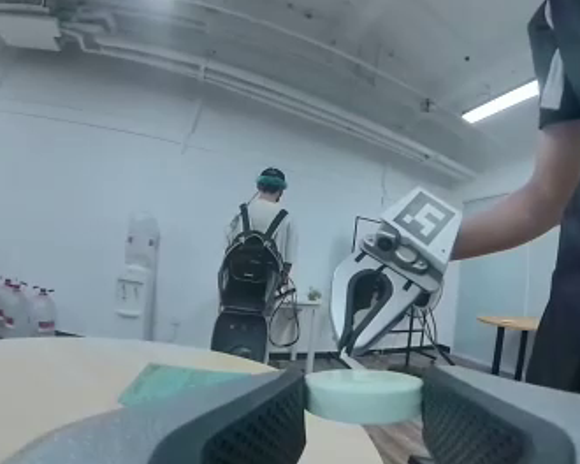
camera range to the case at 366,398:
8.6 cm
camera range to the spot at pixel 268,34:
262.0 cm
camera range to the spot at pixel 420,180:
370.4 cm
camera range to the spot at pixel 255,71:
293.5 cm
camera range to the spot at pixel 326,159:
324.3 cm
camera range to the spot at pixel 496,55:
214.3 cm
